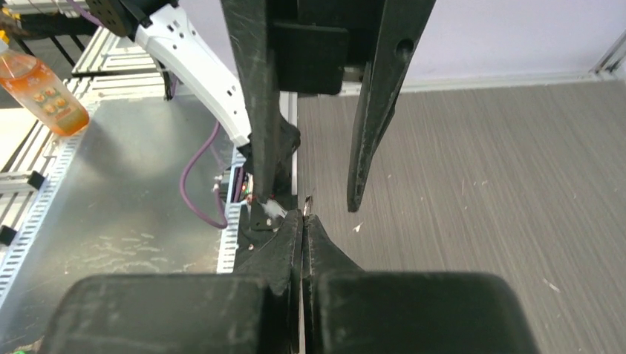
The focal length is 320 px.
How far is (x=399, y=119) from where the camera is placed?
26.24 inches

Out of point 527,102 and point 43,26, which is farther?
point 43,26

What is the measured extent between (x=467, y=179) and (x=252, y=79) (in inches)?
20.88

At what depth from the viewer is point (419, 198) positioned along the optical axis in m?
0.561

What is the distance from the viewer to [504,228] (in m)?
0.522

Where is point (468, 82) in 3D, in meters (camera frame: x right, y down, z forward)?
(0.349, -0.214, 0.725)

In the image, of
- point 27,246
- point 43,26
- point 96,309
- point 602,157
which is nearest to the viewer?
point 96,309

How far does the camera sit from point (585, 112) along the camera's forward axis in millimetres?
651

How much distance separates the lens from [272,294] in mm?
44

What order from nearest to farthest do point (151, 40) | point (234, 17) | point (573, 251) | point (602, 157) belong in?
point (234, 17), point (151, 40), point (573, 251), point (602, 157)

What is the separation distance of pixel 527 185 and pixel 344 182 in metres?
0.322

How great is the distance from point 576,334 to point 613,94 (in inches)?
20.92

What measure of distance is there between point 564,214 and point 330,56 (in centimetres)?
55.9

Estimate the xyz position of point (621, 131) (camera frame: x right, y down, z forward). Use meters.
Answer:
(0.594, -0.087, 0.620)

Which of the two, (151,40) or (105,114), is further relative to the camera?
(105,114)

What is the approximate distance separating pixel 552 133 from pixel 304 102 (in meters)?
0.500

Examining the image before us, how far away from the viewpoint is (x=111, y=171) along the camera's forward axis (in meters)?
0.627

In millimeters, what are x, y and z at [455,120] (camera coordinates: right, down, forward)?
(291, -115, 657)

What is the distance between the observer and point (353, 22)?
155 mm

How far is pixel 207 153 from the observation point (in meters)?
0.639

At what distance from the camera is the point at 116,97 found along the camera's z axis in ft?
2.451

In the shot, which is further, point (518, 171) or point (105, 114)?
point (105, 114)

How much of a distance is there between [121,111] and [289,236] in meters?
0.763
